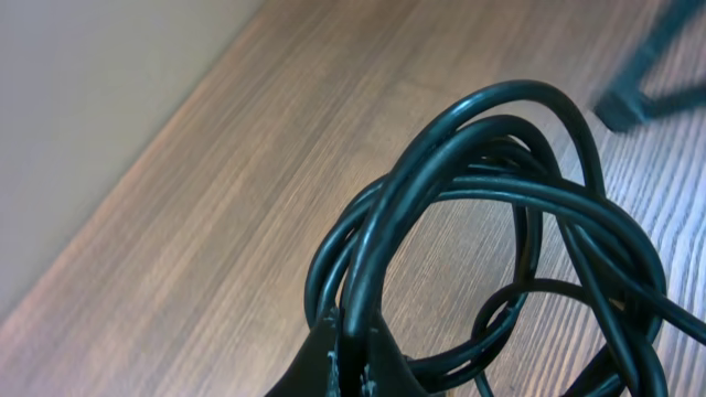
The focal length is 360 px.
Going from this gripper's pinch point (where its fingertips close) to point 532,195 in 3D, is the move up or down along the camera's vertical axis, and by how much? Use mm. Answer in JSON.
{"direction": "up", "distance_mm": 35}

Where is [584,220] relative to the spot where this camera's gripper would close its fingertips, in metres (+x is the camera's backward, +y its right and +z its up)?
(-0.012, 0.071, 0.027)

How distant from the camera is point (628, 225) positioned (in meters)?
0.106

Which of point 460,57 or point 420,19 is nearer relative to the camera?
point 460,57

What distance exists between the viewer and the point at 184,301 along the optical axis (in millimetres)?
365

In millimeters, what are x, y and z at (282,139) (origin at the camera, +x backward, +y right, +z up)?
(-429, -85, 72)

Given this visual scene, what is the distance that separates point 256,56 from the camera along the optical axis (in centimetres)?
51.3

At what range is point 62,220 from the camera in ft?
1.419

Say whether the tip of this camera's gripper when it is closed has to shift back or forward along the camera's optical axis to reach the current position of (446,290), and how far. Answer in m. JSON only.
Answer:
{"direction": "forward", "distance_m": 0.212}

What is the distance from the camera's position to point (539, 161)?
11.7 cm

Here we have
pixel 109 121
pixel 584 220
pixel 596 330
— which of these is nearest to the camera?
pixel 584 220

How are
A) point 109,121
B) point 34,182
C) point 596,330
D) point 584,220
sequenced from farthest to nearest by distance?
point 109,121 > point 34,182 > point 596,330 > point 584,220

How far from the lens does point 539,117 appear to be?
1.172 ft

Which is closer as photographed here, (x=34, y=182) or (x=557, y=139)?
(x=557, y=139)

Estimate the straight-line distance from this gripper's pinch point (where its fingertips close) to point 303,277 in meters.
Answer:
0.257

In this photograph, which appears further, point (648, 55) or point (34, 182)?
point (34, 182)

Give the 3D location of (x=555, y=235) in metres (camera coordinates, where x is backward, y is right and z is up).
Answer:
(-0.305, 0.173, -0.031)

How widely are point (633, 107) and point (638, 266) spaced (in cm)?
6.0

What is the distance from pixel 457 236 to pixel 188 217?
299 millimetres

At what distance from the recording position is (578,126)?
0.116 meters

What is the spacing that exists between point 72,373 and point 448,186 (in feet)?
1.454

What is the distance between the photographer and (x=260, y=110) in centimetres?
46.1

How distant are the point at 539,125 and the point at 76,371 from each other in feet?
1.734

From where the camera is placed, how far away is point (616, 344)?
0.111 metres

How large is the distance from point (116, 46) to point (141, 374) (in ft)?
1.195

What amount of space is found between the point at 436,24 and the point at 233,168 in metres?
0.311

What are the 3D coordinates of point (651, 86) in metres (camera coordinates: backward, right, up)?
(-0.343, 0.289, 0.110)
